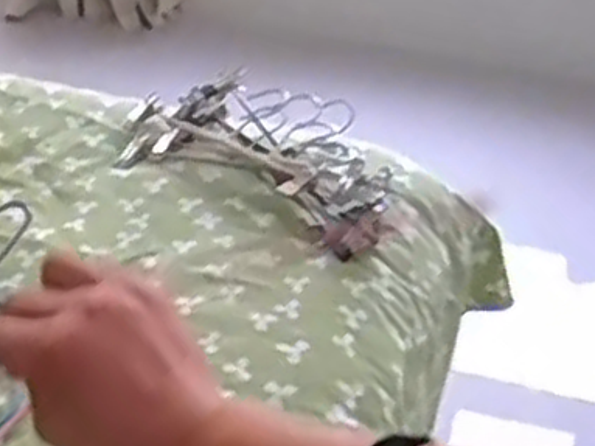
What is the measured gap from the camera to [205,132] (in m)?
1.208

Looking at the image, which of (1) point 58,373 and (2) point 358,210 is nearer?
(1) point 58,373

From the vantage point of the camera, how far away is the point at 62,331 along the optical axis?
0.554m

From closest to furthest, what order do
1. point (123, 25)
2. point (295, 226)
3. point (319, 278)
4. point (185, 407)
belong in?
point (185, 407) → point (319, 278) → point (295, 226) → point (123, 25)

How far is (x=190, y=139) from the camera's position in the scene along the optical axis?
1213mm

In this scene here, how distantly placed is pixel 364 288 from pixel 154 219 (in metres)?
0.219

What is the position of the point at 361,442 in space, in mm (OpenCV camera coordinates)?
(29, 99, 515)

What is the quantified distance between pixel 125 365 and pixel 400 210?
2.108ft

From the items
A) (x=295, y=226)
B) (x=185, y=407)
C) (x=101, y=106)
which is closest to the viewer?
(x=185, y=407)

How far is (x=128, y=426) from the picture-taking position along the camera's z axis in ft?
1.808

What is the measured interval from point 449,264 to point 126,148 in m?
0.364

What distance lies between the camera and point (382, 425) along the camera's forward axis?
0.906 m

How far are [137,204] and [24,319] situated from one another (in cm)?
52.1

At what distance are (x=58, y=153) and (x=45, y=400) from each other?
0.641m

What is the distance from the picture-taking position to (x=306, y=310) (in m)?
0.960

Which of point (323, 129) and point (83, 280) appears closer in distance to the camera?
point (83, 280)

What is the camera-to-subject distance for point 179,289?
983mm

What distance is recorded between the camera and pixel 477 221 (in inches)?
49.17

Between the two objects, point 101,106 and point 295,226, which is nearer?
point 295,226

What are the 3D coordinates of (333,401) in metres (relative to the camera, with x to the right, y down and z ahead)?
(0.027, 0.139, 0.883)

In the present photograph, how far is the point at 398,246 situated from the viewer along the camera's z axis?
1099 mm

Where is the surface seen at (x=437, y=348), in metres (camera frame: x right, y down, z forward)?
(0.132, 0.119, 1.076)

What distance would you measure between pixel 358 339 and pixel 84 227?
289 mm
